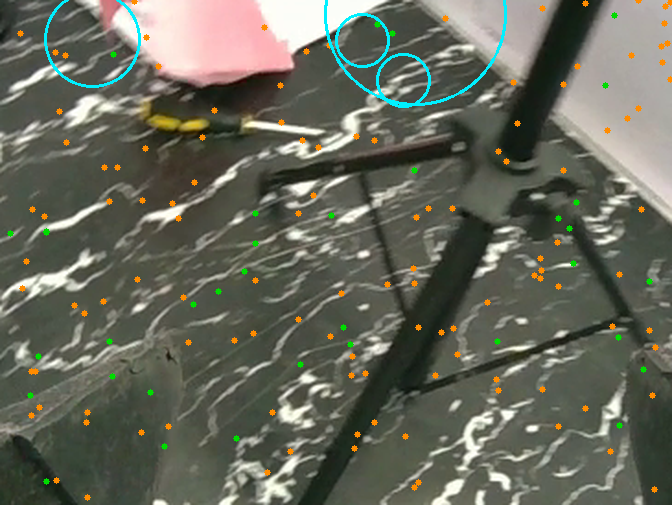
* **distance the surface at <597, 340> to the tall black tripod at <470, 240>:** 307 millimeters
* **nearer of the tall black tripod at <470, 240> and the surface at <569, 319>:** the tall black tripod at <470, 240>
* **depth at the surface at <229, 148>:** 689 millimeters
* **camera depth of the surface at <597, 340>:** 622 millimeters
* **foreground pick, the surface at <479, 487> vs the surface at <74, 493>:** the surface at <74, 493>
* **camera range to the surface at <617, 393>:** 596 millimeters
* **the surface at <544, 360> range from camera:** 606 millimeters
